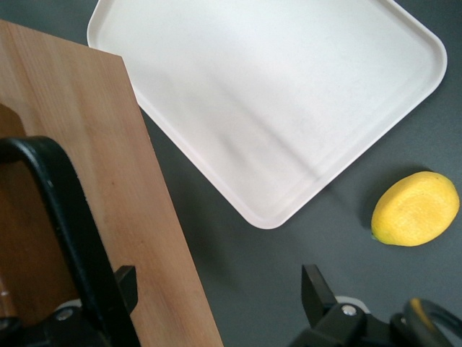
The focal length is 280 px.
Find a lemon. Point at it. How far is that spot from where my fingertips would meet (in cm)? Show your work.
Where the fingertips would meet: at (216, 269), depth ≈ 15.5 cm
Lemon: at (415, 209), depth ≈ 25.5 cm
Forward = object depth − fingertip depth = 25.5 − 15.5 = 10.0 cm
Right of the fingertips ≈ 17.7 cm
Down from the fingertips ≈ -2.1 cm
Total distance = √(forward² + right² + down²) = √(10.0² + 17.7² + (-2.1)²) = 20.4 cm
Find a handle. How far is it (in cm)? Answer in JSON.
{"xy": [65, 209], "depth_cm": 9.7}
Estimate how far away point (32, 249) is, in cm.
12.4
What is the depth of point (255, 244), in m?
0.369
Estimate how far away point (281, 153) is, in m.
0.329
